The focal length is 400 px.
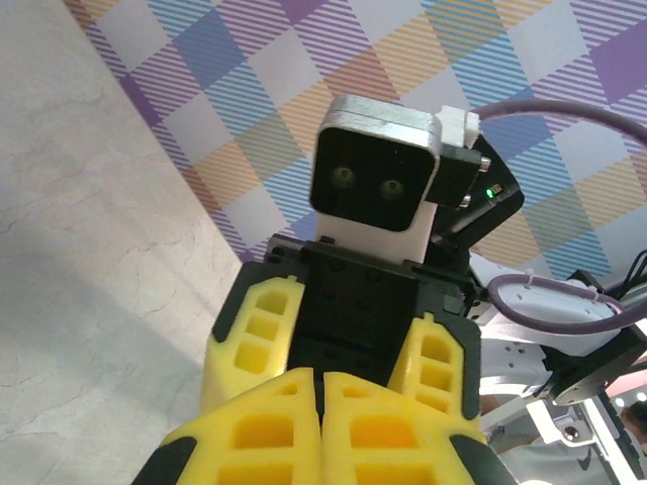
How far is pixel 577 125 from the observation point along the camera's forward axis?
1.984 ft

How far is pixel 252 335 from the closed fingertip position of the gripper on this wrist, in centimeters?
4.7

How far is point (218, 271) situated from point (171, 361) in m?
0.184

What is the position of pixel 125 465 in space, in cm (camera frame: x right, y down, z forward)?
(-14.3, 16.5, 29.2)

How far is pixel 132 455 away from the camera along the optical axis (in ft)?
0.988

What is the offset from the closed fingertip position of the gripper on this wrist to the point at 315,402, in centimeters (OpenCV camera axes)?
(-0.1, -0.5, -1.9)

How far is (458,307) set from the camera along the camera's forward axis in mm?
160

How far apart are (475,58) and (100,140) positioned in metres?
0.531

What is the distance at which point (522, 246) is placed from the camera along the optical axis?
671 mm

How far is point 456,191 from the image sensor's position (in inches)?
5.88

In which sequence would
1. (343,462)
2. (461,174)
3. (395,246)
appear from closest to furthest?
(343,462), (461,174), (395,246)

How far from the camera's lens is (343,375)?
8.6cm

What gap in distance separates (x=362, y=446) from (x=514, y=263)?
0.695 metres

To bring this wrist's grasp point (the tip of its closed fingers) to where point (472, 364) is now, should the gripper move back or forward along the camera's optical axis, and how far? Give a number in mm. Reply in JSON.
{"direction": "forward", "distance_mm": 43}

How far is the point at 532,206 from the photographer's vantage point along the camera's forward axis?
0.650 meters

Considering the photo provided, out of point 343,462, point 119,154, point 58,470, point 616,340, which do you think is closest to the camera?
point 343,462

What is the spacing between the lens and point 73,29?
0.524 meters

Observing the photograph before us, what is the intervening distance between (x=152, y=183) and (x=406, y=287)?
44.1 centimetres

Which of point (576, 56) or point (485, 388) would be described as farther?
point (576, 56)

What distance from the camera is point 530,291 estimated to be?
33.0cm

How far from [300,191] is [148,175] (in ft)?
0.828

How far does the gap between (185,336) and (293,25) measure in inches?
18.78

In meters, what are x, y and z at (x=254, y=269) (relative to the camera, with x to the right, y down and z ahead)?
(-0.026, 0.010, 0.163)

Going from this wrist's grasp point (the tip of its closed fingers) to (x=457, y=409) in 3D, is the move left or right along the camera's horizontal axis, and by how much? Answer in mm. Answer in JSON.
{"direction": "right", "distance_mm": 43}

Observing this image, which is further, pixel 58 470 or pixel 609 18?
pixel 609 18

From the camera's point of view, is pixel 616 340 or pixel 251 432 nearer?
pixel 251 432

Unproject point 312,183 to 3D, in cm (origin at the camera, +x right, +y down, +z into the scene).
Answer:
(-0.2, -2.3, 14.9)
